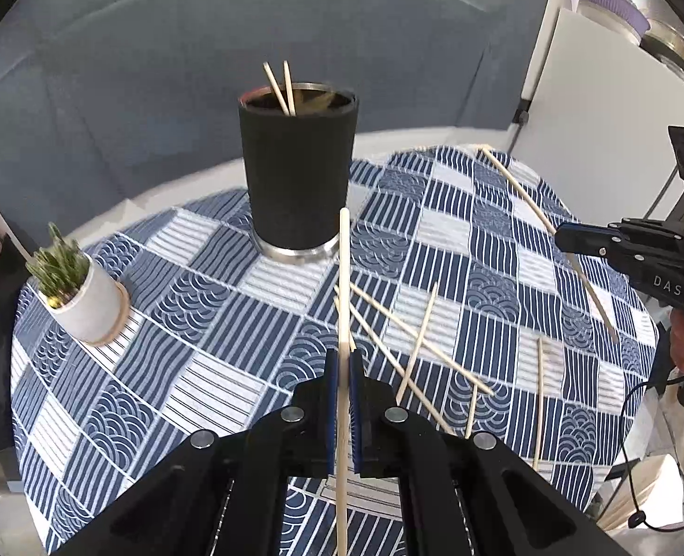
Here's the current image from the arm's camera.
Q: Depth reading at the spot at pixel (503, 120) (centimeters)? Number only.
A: 63.1
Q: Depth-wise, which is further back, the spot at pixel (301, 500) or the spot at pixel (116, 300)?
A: spot at pixel (116, 300)
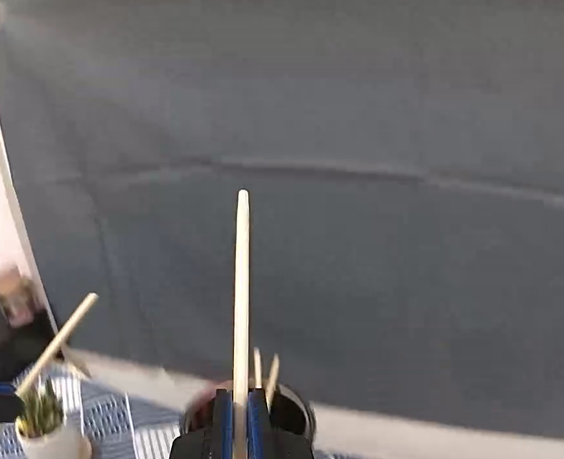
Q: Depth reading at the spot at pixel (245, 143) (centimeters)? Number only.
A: 39.9
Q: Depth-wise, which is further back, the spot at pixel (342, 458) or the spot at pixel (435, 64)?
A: spot at pixel (342, 458)
